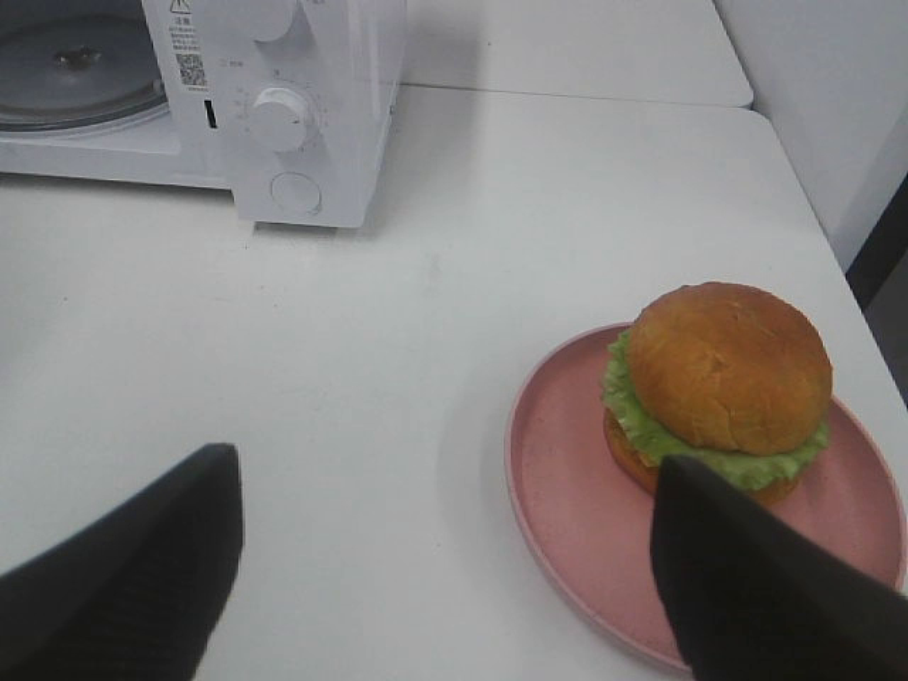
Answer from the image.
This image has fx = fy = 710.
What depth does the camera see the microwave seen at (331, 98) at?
about 0.440 m
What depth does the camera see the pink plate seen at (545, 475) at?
about 0.388 m
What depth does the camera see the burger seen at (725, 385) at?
about 0.331 m
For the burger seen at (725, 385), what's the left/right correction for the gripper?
0.130 m to the right
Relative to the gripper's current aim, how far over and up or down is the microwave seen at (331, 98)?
0.069 m to the left, 0.040 m up
